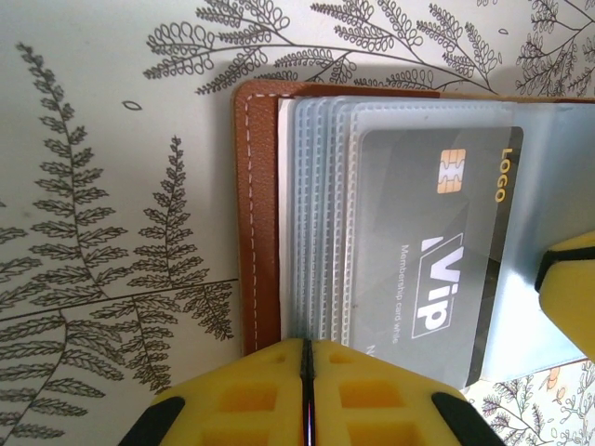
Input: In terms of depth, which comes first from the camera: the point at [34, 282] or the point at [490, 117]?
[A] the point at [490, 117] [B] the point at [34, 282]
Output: B
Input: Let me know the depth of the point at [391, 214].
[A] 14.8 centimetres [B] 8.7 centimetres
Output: B
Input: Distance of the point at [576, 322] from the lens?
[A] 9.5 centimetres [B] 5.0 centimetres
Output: A
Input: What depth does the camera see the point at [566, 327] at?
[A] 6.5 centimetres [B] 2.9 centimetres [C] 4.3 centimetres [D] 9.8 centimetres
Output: D
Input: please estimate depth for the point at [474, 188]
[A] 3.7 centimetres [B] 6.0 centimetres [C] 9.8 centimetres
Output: C
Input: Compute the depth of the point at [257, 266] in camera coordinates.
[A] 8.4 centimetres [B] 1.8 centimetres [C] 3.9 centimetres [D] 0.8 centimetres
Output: A
